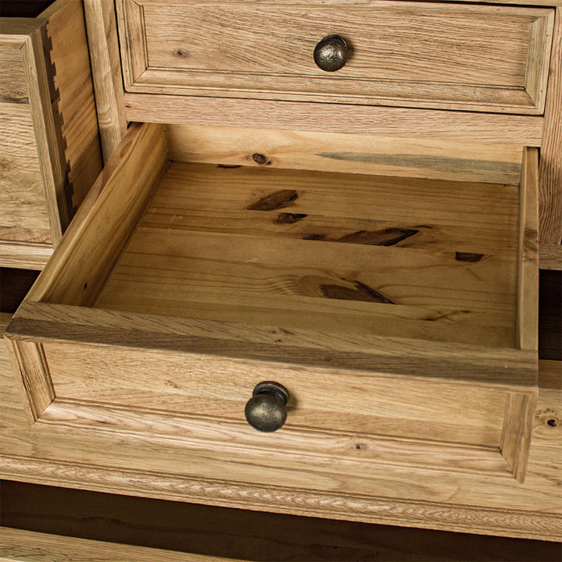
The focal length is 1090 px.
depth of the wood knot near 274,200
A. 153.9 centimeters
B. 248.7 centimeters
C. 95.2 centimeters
C.
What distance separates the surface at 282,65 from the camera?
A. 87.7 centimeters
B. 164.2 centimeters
A.
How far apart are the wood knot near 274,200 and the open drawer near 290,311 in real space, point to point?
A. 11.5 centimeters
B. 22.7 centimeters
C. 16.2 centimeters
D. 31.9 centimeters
C.
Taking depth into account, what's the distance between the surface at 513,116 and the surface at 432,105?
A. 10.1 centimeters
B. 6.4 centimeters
B.
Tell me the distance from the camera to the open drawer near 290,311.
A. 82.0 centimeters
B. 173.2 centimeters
A.
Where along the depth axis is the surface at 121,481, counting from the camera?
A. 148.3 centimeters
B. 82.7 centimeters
B.
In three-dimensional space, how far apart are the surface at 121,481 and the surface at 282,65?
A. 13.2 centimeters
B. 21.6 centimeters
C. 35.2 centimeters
C.
